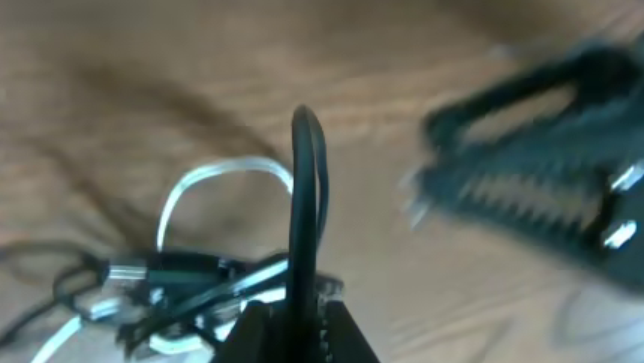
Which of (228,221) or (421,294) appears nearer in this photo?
(228,221)

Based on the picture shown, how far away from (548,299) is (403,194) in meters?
0.168

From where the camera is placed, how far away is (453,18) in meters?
0.436

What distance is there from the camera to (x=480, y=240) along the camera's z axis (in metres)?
0.422

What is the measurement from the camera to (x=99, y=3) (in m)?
0.327

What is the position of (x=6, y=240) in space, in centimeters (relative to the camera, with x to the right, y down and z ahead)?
(-19.7, 3.7, 29.4)

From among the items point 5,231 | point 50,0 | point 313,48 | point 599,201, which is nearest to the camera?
point 599,201

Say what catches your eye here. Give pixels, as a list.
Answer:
- black cable (307, 186)

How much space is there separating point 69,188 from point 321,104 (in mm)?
191

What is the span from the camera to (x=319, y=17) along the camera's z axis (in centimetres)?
38.8

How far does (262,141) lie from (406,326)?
182mm

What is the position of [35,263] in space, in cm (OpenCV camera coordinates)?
(-18.1, 5.2, 29.9)

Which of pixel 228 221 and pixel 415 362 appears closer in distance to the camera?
pixel 228 221

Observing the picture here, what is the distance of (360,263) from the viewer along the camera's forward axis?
14.95 inches

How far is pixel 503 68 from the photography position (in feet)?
1.478

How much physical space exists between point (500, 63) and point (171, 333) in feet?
1.181

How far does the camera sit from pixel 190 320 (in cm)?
32.0

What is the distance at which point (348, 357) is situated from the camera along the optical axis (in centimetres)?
7.2
